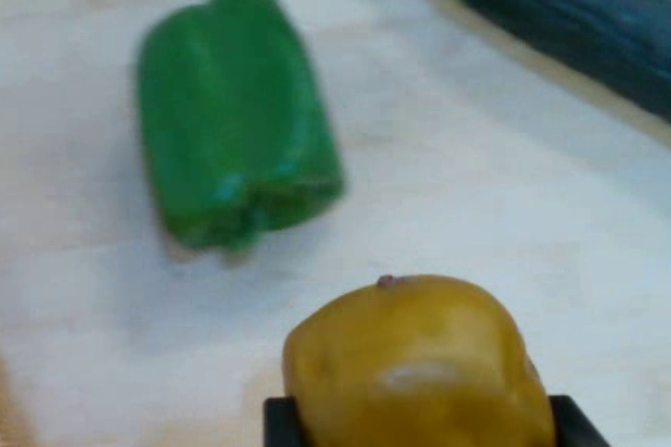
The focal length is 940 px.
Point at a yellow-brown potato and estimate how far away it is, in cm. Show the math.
Location: (423, 424)
Edges: (309, 444), (554, 429)
Size in pixels = sqrt((554 - 309)**2 + (444 - 429)**2) = 245 px
Physical size ~ 4.1 cm
Depth = focal length * physical size / size in pixels = 940 * 4.1 / 245 = 15.7 cm
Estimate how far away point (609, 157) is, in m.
0.331
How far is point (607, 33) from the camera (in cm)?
31.9
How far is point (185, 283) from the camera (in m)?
0.353
